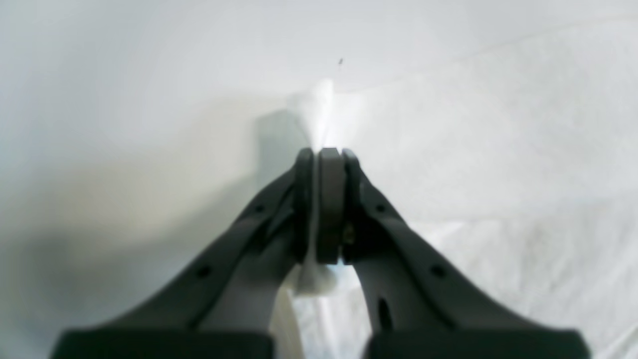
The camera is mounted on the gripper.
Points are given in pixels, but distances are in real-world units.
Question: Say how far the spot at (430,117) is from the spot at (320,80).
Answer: 56 millimetres

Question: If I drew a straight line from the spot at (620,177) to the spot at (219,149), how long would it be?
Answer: 193 millimetres

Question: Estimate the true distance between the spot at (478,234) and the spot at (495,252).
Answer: 12 millimetres

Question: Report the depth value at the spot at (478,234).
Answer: 128 millimetres

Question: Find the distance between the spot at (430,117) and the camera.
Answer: 129 millimetres

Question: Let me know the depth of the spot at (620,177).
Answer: 121 millimetres

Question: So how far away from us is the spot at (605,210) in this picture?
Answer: 122 millimetres

